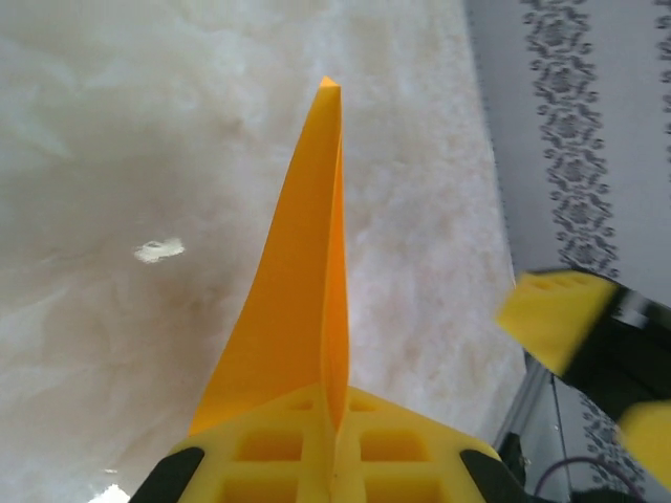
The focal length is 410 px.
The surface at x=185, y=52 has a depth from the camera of 18.6 centimeters.
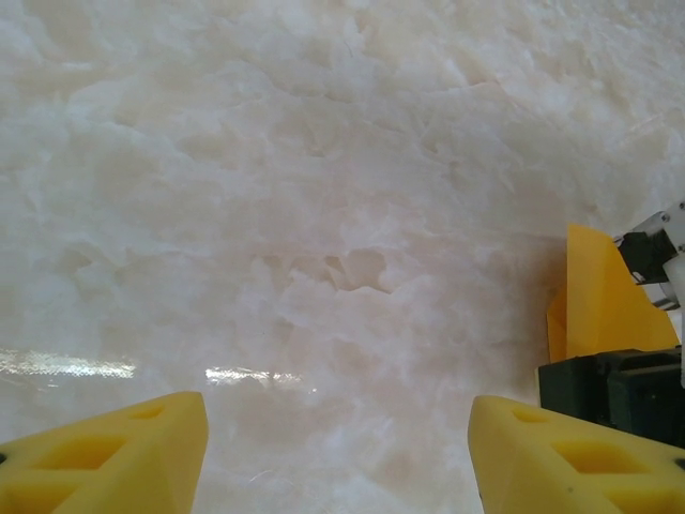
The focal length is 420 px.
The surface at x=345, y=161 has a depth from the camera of 26.9 centimeters.
